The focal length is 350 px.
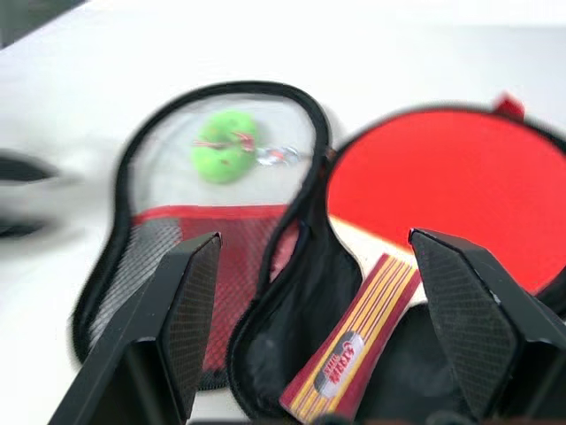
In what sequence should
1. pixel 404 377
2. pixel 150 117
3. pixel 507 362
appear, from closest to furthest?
pixel 507 362 → pixel 404 377 → pixel 150 117

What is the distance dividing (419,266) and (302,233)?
0.129 metres

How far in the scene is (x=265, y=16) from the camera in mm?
479

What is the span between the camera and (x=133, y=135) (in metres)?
0.326

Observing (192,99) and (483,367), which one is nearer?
(483,367)

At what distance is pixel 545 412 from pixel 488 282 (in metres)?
0.024

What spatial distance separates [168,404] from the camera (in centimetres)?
6.8

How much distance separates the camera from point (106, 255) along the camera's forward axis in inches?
9.90

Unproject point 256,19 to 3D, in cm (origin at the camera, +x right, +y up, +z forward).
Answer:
(-3.0, 26.5, 47.6)

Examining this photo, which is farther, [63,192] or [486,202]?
[63,192]

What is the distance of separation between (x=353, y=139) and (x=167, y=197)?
158 millimetres

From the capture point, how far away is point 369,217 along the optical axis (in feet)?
0.751

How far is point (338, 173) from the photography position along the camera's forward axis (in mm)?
255

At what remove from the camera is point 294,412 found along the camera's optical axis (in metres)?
0.164

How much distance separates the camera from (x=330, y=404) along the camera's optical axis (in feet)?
0.537

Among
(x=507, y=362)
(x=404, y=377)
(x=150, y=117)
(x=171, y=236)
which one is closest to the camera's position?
(x=507, y=362)

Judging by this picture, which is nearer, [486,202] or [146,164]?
[486,202]

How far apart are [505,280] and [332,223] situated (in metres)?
0.160

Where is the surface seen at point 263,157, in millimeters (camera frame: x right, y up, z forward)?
(-12, 46, 293)

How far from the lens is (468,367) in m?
0.076

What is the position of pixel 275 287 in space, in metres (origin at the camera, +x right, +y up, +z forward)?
(-0.002, -0.045, 0.209)

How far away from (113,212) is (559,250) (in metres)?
0.302

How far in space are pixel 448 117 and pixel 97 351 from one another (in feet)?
0.933
